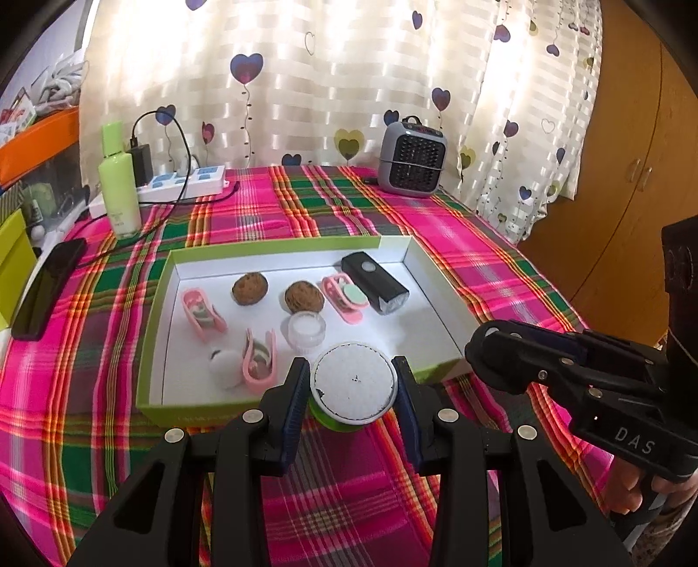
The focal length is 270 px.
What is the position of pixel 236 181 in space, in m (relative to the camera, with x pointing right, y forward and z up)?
(-0.182, 0.380, 0.186)

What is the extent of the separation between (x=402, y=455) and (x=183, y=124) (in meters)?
0.619

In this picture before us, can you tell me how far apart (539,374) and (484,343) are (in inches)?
1.48

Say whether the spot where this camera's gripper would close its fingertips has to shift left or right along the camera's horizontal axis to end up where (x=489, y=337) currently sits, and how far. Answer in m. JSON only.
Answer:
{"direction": "right", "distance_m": 0.076}

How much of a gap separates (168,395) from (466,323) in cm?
23.3

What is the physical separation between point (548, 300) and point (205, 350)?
40.6 centimetres

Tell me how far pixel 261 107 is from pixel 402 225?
362 millimetres

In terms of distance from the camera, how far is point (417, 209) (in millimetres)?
423

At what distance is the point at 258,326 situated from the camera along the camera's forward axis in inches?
7.98

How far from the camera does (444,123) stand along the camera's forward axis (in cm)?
54.8

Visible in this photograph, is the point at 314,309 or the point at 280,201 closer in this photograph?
the point at 314,309

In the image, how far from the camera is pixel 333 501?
0.122 metres

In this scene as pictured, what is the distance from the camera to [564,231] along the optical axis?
2.490ft

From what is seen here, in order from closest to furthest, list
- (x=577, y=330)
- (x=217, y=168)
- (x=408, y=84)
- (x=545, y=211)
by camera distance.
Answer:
(x=577, y=330), (x=217, y=168), (x=408, y=84), (x=545, y=211)

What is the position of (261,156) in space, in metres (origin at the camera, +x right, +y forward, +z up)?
(-0.178, 0.477, 0.286)

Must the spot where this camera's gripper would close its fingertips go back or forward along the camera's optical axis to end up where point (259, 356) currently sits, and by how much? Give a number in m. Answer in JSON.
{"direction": "forward", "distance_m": 0.038}

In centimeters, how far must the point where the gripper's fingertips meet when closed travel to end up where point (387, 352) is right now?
8.2

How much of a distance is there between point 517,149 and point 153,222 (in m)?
0.995

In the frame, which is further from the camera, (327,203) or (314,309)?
(327,203)

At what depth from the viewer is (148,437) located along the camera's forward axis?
0.120m

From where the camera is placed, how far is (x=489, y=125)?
54.7 cm

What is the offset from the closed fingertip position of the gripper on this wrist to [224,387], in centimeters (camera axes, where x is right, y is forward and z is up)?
(-7.9, 2.1, -2.3)

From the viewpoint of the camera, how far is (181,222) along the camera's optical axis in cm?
29.1

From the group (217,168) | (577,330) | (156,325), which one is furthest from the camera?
(217,168)

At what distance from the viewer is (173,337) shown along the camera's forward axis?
6.97 inches

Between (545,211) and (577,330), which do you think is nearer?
(577,330)

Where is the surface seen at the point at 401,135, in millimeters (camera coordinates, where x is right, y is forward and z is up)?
(84, 374, 260)
